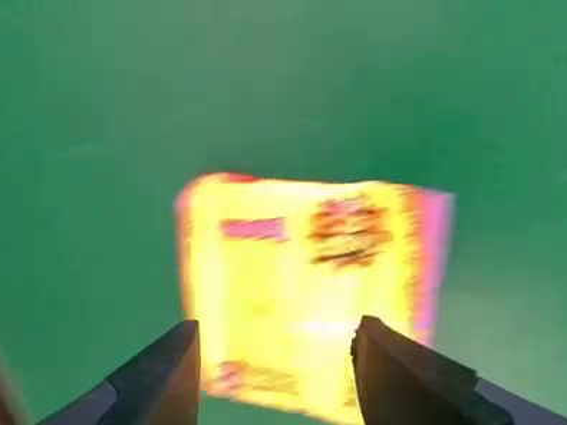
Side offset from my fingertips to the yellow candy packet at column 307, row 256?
right 1 centimetre
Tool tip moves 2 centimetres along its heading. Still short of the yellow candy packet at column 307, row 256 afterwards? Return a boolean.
true
